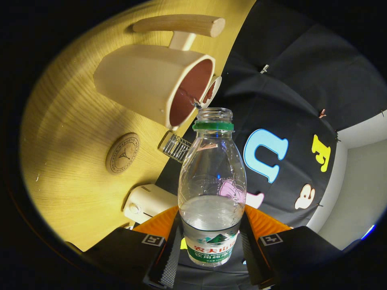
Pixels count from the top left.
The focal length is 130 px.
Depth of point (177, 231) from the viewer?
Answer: 3.4 inches
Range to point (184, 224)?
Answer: 3.9 inches
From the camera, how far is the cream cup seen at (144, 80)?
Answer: 2.4 inches
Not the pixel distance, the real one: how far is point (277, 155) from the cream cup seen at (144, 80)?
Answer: 33.5 inches
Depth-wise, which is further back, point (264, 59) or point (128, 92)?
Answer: point (264, 59)
